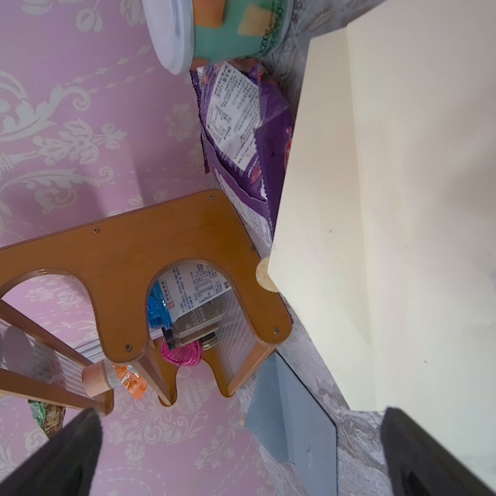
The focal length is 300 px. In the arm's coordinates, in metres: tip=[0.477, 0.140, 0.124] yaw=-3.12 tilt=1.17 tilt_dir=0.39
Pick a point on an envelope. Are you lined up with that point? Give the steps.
Envelope: pixel (454, 227)
Going straight down, the gripper lands at: (471, 306)
Error right in the image ≈ -0.022 m
Error up in the image ≈ 0.024 m
Image right, in the arm's axes = (cos(yaw), sin(yaw)) = (cos(-3.12), sin(-3.12)) = (-1.000, -0.022)
Image up, in the arm's axes = (-sin(yaw), cos(yaw)) = (0.022, -1.000)
Move = error right · image right + error up · image up = -0.022 · (-1.000, -0.022) + 0.024 · (0.022, -1.000) = (0.023, -0.024) m
Goal = tip + move = (0.477, 0.140) + (0.023, -0.024) = (0.500, 0.116) m
Length of the move = √(0.023² + (-0.024)²) = 0.033 m
Lined up (within 0.02 m)? 0.033 ≥ 0.02, so no
